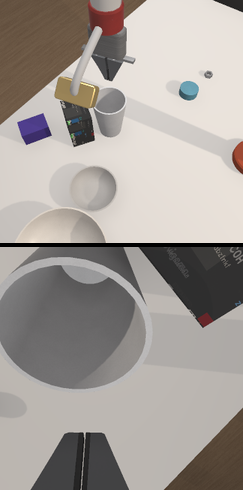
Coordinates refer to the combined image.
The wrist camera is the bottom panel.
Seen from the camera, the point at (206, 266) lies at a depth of 11.8 centimetres.
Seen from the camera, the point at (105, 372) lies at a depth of 15.2 centimetres.
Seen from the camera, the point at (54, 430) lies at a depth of 36.3 centimetres.
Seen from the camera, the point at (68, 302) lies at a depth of 19.6 centimetres.
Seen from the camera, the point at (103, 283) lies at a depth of 21.5 centimetres.
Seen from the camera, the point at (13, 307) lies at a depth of 13.5 centimetres.
